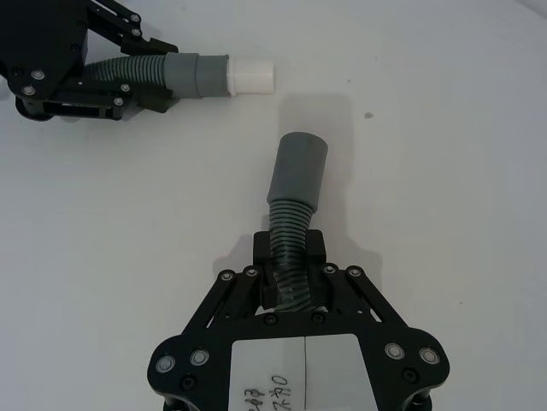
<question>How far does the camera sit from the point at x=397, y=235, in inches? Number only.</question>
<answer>6.5</answer>
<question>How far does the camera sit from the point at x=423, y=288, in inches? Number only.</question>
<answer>6.2</answer>
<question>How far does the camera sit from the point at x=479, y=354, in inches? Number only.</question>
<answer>5.8</answer>
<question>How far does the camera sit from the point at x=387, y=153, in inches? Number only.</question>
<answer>7.0</answer>
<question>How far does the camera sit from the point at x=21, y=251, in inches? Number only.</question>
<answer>6.9</answer>
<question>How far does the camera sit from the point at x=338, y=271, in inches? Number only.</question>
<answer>6.0</answer>
